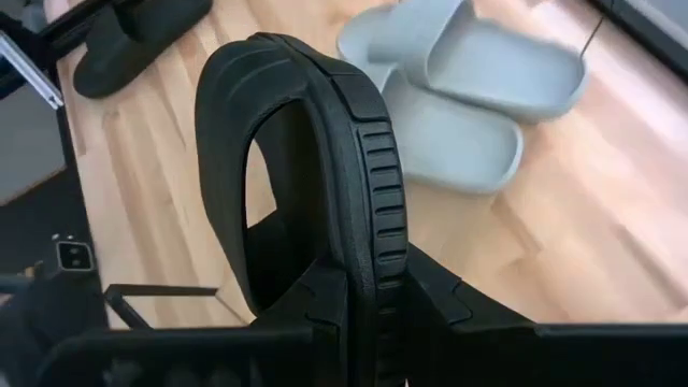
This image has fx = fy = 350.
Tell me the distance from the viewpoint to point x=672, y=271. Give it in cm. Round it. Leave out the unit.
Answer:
32
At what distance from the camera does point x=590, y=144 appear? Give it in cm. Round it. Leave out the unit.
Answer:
37
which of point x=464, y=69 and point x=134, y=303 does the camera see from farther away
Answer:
point x=134, y=303
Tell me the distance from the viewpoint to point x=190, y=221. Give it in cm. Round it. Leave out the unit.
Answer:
47
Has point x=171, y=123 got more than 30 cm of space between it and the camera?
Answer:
Yes.
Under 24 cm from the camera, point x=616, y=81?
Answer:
No.
